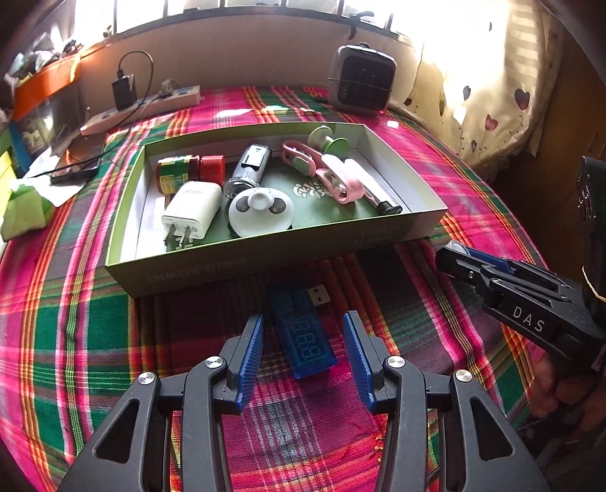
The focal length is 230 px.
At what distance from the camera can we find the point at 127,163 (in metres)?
0.198

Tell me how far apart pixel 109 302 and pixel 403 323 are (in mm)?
197

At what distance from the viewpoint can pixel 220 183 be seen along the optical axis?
16.8 cm

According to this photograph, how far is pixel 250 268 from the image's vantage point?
5.33 inches

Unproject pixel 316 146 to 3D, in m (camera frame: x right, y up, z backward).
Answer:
(0.014, 0.111, -0.213)

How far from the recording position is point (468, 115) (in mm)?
404

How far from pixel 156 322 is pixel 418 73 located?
0.725 meters

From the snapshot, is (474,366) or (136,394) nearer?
(136,394)

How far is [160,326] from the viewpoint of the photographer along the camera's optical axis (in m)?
0.115

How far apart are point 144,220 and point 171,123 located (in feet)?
0.690

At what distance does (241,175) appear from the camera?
16.6 cm

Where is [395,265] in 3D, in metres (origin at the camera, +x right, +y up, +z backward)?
(0.069, -0.006, -0.164)

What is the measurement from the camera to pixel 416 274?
162 mm

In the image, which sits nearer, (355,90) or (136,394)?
(136,394)

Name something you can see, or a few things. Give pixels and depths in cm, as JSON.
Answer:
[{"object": "blue USB meter", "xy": [303, 332], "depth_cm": 11.5}, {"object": "green box", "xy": [265, 264], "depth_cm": 13.8}]

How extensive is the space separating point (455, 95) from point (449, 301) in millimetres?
584

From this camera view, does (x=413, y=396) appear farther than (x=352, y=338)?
No

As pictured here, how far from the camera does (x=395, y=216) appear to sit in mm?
142
